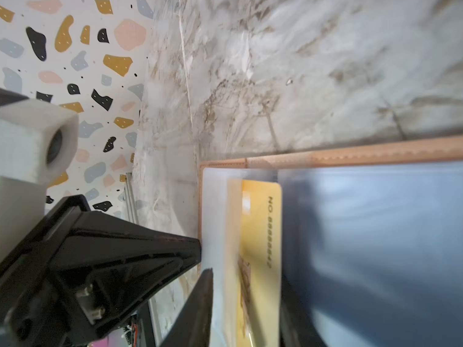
What's the approach-axis offset to the white block at (23, 146) from the fingertips? 0.9 centimeters
Lining up with the white block at (23, 146) — what's the left/right and up/down move for the gripper? left: 8.4 centimeters / up: 5.8 centimeters
How close are the fingertips to the card holder at (397, 151), distance-wise? 7.9 centimeters
